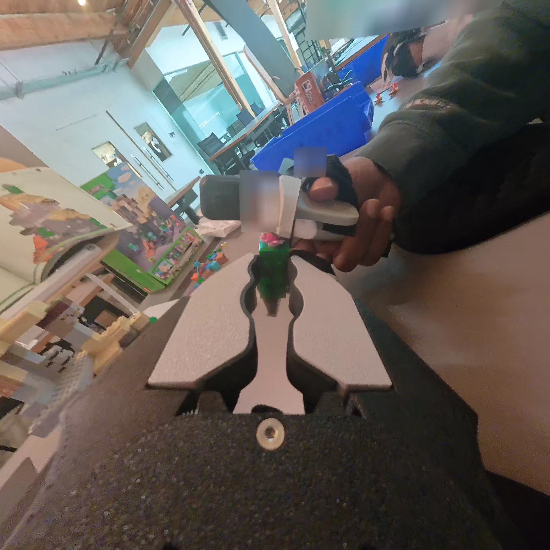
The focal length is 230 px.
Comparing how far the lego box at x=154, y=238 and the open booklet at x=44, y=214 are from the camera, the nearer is the open booklet.
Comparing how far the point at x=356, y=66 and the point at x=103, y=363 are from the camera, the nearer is the point at x=103, y=363.
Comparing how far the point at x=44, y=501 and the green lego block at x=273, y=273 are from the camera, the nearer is the point at x=44, y=501.
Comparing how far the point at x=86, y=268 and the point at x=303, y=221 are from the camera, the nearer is the point at x=303, y=221.
